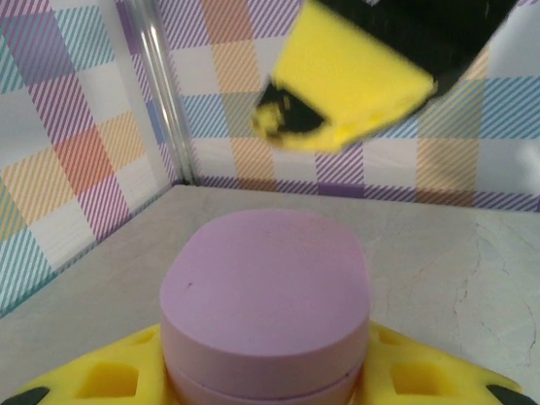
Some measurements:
How far away from the viewer does point (499, 254) sit (centimetres)? Leave out the unit.
=> 45.6
Looking at this photo, what's the depth of point (320, 51) (centimetres)? Leave out the unit.
=> 13.2
Give me the range from the camera to point (254, 90). In centimetres, please. Leave out the unit.
=> 69.1
Depth reading at point (520, 345) (centimetres)? Leave out the unit.
=> 34.7
